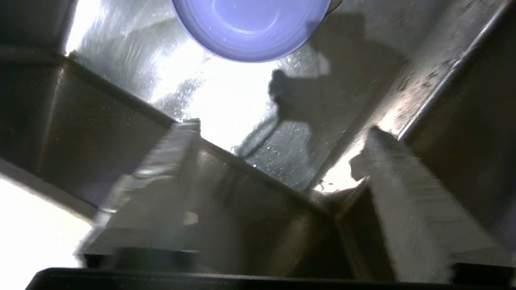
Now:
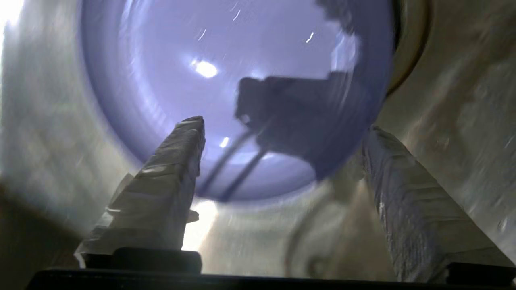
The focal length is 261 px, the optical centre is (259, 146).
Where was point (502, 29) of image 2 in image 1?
out of view
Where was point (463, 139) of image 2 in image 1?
[369, 38]
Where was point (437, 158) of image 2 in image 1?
[356, 49]
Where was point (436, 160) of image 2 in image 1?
[356, 50]
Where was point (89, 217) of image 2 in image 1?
[134, 86]
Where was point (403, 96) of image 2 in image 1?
[339, 11]
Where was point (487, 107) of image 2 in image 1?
[380, 20]
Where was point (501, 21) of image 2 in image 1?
out of view
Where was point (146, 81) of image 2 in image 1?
out of view
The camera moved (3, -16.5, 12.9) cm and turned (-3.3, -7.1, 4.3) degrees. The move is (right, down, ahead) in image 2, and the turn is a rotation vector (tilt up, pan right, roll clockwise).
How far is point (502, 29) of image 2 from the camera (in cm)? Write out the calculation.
In image 1: out of view, so can't triangulate
Depth by eye ≈ 15.4 cm
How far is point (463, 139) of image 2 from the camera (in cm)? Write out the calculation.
In image 1: (369, 38)
Lens distortion: small
Corrected for the turn = (369, 38) rotated by (3.3, 7.1, -4.3) degrees = (403, 2)
Parallax in y = 2 - 139 = -137 px
Pixels from centre = 2 - 146 = -144 px
Depth = (focal length × move down - pixels from centre × move ahead) / parallax = (261 × (-16.5) - (-144) × 12.9) / (-137) = (-4306.5 - (-1857.6)) / (-137) = -2448.9 / (-137) = 17.9 cm
